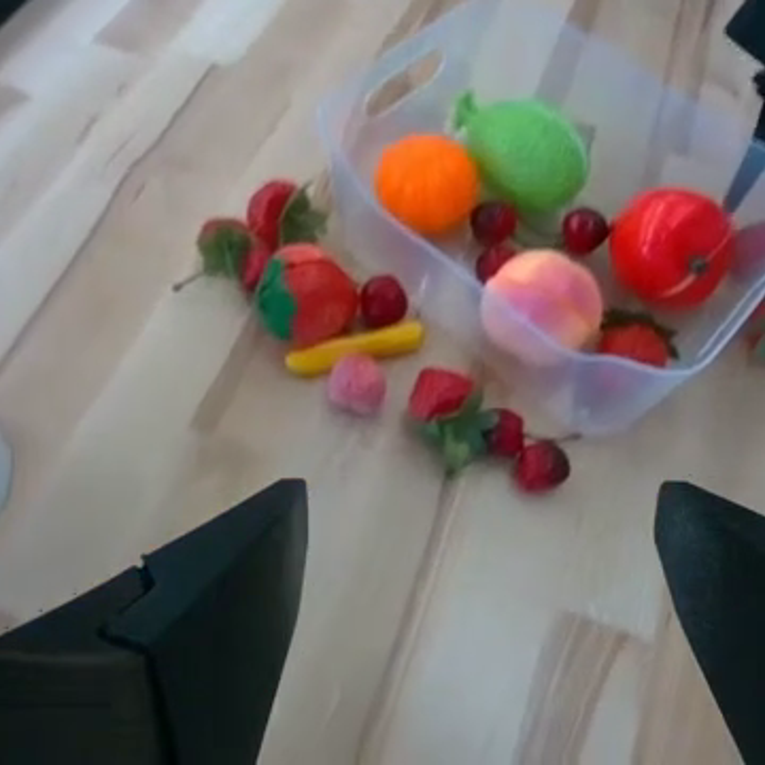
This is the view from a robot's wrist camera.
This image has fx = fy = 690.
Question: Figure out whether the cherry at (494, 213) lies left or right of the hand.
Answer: right

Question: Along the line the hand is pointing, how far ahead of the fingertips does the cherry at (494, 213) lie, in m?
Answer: 0.263 metres

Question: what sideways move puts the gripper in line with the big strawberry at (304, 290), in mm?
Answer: 62 millimetres left

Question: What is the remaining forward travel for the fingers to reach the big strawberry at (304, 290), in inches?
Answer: 7.9 inches

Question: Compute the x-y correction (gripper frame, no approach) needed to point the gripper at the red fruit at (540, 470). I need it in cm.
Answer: 4.0 centimetres right, 7.9 centimetres down

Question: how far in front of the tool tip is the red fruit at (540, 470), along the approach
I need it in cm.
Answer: 17.1 centimetres

